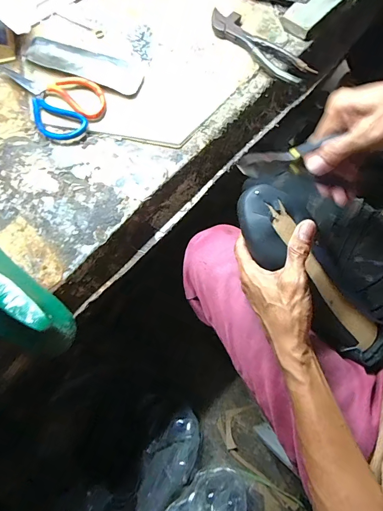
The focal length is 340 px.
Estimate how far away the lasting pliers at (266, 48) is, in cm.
49.6
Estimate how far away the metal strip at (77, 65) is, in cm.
52.1
